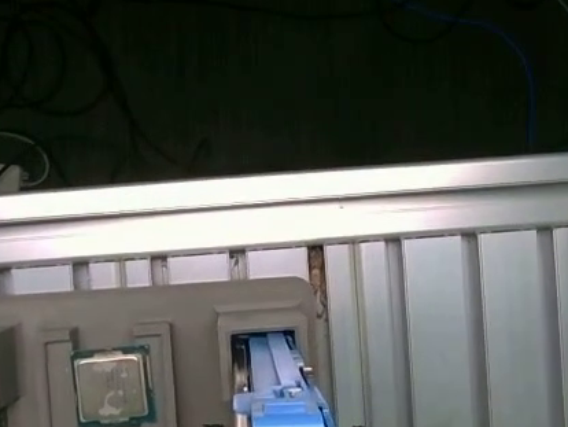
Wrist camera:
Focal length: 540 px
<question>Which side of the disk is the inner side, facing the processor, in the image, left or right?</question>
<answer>Left.</answer>
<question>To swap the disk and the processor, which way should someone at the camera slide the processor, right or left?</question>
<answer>Right.</answer>
